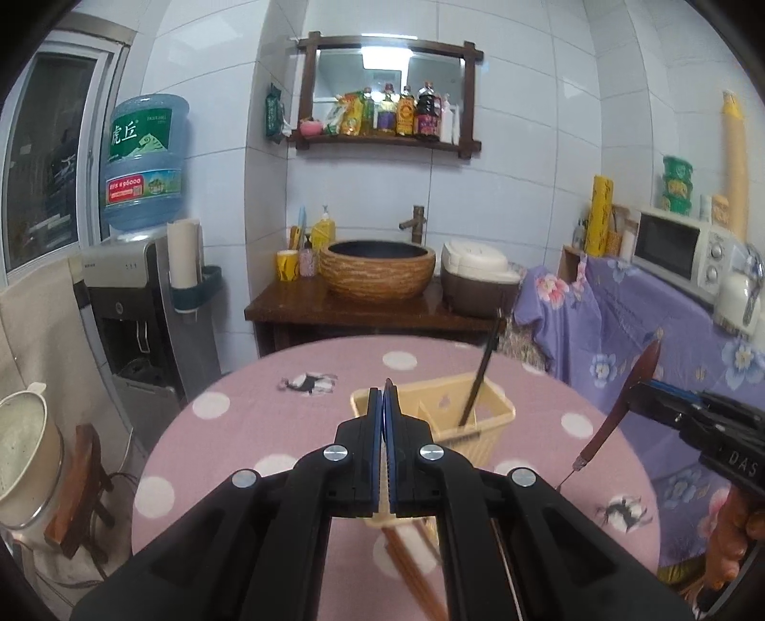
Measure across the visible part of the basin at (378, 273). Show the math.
Real size ≈ 35.8 cm
Edge pixels: (317, 266), (432, 275)
Size in the image = √((432 - 317)² + (275 - 266)²) = 115 px
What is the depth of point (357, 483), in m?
0.071
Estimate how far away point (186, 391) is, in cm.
72.7
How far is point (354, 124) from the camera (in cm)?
91.3
